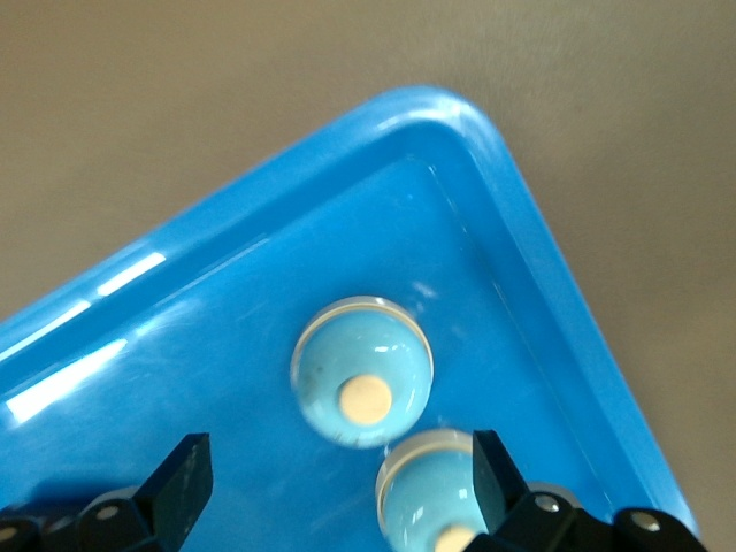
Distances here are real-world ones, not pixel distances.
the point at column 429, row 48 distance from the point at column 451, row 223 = 76 mm.
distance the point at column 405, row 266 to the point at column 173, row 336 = 110 mm.
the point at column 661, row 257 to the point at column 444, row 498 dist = 152 mm.
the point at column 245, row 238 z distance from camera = 185 mm.
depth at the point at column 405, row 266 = 202 mm.
